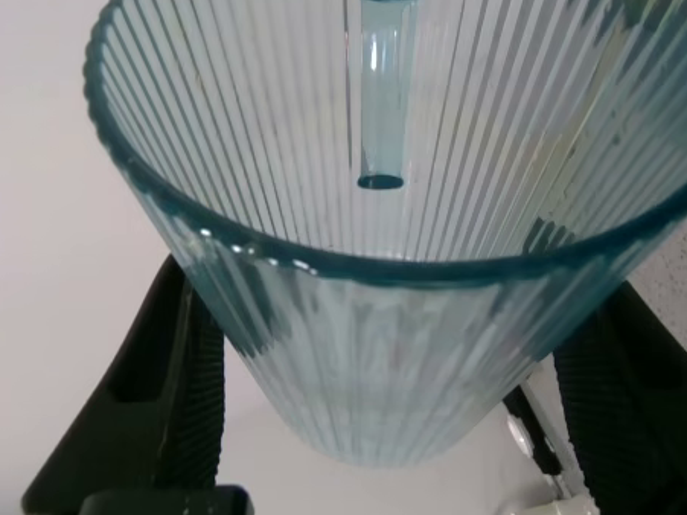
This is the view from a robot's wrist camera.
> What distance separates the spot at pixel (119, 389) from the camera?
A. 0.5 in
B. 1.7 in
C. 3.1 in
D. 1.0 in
C
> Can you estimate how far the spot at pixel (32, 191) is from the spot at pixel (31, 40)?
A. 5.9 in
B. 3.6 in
A
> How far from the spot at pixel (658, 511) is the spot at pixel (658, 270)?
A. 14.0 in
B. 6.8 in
A
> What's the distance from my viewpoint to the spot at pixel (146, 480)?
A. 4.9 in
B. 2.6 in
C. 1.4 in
B
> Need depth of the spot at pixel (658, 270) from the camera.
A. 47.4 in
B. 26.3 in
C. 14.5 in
C
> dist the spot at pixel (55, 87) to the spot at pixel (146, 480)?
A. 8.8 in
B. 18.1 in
B
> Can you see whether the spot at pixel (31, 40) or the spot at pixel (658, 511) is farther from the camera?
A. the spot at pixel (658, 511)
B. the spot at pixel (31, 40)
B
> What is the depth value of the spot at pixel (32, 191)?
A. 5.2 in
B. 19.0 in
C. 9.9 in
B
